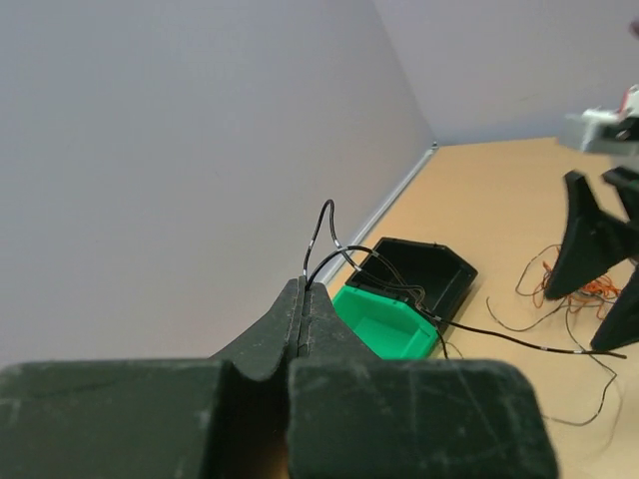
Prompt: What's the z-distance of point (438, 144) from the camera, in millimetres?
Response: Roughly 1057 millimetres.

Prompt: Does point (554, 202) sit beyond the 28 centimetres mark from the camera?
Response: Yes.

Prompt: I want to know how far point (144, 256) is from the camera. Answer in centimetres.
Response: Roughly 64.5 centimetres.

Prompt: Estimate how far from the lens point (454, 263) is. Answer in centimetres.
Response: Roughly 62.3 centimetres.

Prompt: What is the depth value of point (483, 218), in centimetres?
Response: Roughly 73.3 centimetres.

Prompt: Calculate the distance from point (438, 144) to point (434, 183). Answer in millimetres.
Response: Roughly 207 millimetres.

